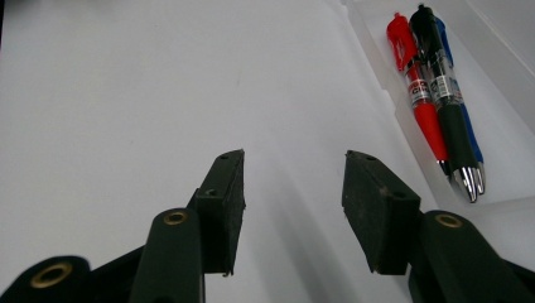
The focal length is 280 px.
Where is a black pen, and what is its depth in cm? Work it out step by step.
Pixel: (463, 167)
Opposite edges: (436, 105), (458, 99)
Span in the image = √((458 - 436)² + (105 - 99)²) = 23 px
Actual span ≈ 1.2 cm
Depth = focal length · actual span / span in the image = 280 · 1.2 / 23 = 14.6 cm
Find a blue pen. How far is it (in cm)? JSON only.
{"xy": [440, 27], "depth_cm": 19.8}
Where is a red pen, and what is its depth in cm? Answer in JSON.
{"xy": [398, 29], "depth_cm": 20.0}
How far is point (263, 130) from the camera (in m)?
0.188
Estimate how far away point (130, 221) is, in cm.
17.0
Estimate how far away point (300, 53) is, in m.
0.219
